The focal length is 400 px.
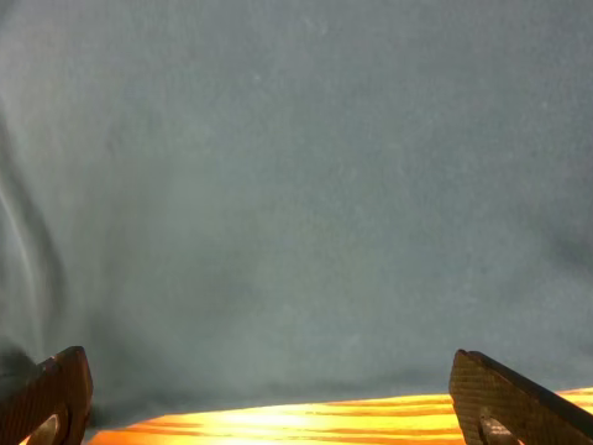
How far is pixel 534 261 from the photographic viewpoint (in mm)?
229

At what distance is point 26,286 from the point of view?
0.342 metres

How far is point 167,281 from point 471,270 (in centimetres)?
21.0

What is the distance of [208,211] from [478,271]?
0.176 meters

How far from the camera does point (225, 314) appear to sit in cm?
29.3

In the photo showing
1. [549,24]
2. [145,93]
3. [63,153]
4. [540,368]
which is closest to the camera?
[549,24]

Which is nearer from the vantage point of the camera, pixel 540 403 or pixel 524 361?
pixel 540 403

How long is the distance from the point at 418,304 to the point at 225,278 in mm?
131

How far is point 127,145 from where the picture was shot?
0.918 ft

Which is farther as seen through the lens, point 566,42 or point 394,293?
point 394,293

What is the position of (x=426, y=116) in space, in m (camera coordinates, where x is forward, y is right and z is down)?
(0.226, 0.072, -0.059)

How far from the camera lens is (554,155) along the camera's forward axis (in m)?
0.215

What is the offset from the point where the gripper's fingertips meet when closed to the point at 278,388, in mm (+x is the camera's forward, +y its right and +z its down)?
(203, -9, 89)

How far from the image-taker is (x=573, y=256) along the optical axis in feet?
0.734

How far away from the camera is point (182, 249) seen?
0.948 ft

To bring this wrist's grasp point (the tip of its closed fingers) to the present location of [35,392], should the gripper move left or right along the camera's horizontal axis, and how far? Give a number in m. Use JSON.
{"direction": "left", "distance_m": 0.043}

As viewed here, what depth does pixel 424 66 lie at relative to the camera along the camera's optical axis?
8.67 inches

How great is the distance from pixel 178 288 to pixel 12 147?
6.96 inches

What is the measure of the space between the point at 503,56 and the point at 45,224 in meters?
0.343

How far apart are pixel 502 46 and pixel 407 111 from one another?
0.055 metres

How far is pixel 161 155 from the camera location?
275mm

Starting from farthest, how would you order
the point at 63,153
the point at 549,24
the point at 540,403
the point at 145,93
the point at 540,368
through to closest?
1. the point at 63,153
2. the point at 145,93
3. the point at 540,368
4. the point at 549,24
5. the point at 540,403

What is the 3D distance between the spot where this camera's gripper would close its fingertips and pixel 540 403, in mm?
53

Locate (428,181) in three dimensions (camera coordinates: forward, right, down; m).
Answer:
(0.234, 0.075, -0.024)

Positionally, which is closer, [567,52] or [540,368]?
[567,52]

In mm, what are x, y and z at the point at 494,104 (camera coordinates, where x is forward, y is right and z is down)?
(216, 105, -63)

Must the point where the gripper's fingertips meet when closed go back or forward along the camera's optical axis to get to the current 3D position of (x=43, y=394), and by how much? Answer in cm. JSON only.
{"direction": "back", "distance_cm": 2.2}
